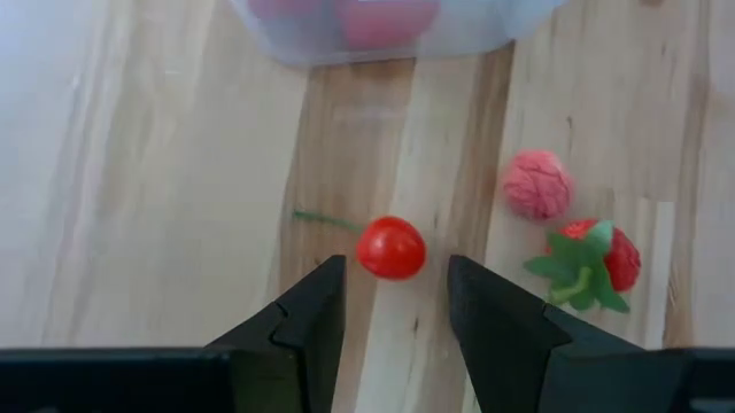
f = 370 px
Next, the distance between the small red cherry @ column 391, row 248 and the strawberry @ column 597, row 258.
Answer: Around 7.4 cm, point to point.
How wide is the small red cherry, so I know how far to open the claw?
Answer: Looks like 2.5 cm.
